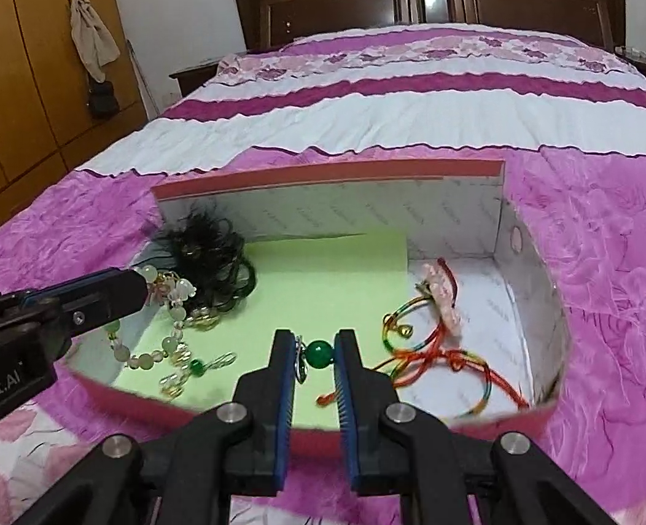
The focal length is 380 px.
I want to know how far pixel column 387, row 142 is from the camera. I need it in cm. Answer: about 47.3 cm
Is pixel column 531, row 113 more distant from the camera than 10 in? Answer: yes
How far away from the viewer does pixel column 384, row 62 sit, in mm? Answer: about 978 mm
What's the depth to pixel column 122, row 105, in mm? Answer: about 1974 mm
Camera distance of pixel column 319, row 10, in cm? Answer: about 149.9 cm
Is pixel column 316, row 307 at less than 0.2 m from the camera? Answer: no
